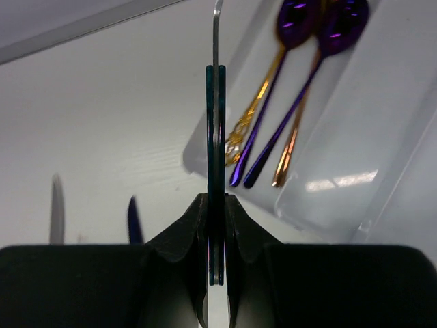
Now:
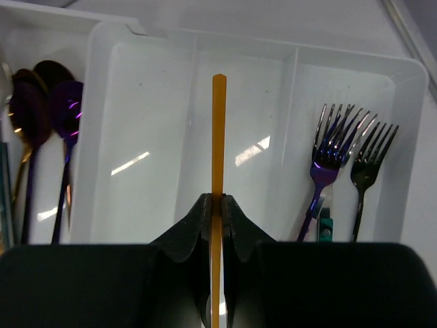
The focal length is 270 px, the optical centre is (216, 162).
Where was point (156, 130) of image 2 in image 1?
[409, 63]
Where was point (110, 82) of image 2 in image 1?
[378, 12]
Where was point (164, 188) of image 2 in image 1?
[397, 118]
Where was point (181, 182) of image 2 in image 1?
[417, 118]
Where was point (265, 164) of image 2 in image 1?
out of view
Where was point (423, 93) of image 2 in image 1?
out of view
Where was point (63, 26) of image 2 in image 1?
out of view
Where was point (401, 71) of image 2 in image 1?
out of view
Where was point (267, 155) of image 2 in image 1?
out of view
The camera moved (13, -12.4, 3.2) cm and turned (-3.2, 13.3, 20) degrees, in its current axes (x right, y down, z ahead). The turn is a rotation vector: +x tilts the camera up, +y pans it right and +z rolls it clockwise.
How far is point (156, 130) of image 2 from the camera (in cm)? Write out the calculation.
Match in image 1: (409, 63)
Lens distortion: small
Without the rotation = (409, 63) rotated by (3.2, -13.3, -20) degrees = (289, 12)
Shift in x = 289 - 156 = 133 px
Pixels from centre = 289 - 216 = 73 px
Depth = (focal length · move right - pixels from centre · move ahead) / shift = (270 · 13 - 73 · 3.2) / 133 = (3510 - 233.6) / 133 = 3276.4 / 133 = 24.6 cm
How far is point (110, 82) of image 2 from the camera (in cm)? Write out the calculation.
Match in image 1: (378, 12)
Lens distortion: small
Without the rotation = (378, 12) rotated by (3.2, -13.3, -20) degrees = (249, -29)
Shift in x = 249 - 110 = 139 px
Pixels from centre = 249 - 216 = 33 px
Depth = (focal length · move right - pixels from centre · move ahead) / shift = (270 · 13 - 33 · 3.2) / 139 = (3510 - 105.6) / 139 = 3404.4 / 139 = 24.5 cm
